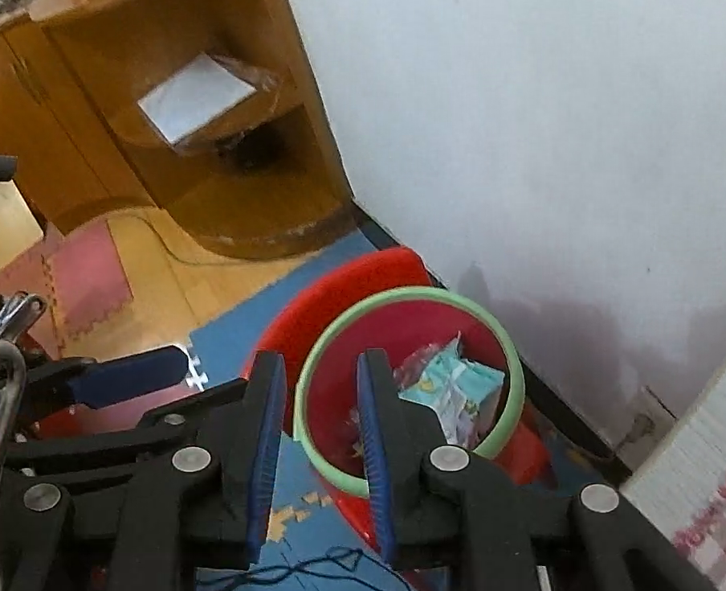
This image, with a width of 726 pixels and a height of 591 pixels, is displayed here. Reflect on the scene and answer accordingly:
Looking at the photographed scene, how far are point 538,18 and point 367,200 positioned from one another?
755mm

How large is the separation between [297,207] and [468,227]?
59.9 centimetres

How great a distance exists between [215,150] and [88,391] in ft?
4.102

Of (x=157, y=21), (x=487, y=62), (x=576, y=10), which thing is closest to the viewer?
(x=576, y=10)

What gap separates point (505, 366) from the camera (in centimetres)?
51.8

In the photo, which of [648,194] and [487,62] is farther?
[487,62]

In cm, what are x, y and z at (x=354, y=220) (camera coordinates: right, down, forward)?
(-2.1, -19.0, 125.9)

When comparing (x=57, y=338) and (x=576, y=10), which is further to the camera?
(x=57, y=338)

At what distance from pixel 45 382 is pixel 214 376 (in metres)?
1.018

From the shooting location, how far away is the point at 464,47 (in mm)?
481

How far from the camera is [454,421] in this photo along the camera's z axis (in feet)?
1.822

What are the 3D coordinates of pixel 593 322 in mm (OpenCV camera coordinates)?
(305, 42, 606)

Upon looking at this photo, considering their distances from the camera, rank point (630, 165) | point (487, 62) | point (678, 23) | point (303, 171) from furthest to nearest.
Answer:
point (303, 171)
point (487, 62)
point (630, 165)
point (678, 23)

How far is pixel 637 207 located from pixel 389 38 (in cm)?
38.7

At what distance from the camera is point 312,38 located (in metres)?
0.792

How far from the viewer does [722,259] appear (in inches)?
13.81

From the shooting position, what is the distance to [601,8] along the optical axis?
303mm

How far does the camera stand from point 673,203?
0.370 metres

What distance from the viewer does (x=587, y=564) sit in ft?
0.209

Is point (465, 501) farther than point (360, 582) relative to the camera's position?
No

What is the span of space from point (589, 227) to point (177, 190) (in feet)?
3.894

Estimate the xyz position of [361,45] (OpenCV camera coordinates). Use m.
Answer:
(0.003, -0.368, 0.669)

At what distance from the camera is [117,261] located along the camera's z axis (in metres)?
1.436
